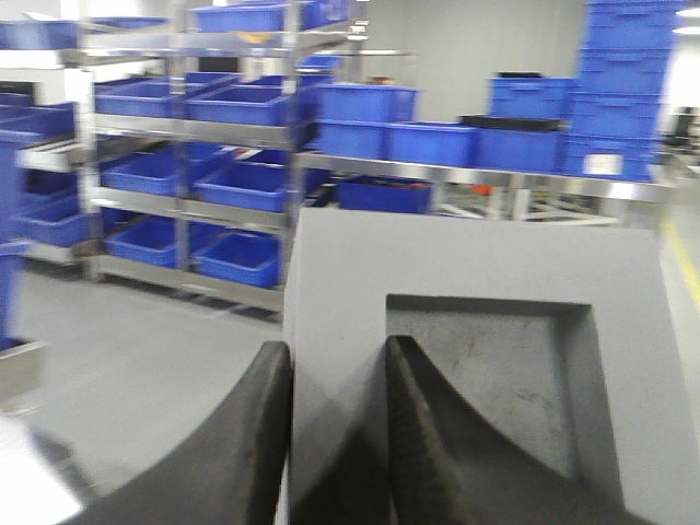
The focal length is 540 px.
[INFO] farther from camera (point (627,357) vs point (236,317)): point (236,317)
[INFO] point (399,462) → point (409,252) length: 2 inches
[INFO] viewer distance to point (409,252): 5 inches
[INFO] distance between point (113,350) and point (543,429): 101 inches
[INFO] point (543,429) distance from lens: 5 inches
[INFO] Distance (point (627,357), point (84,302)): 125 inches
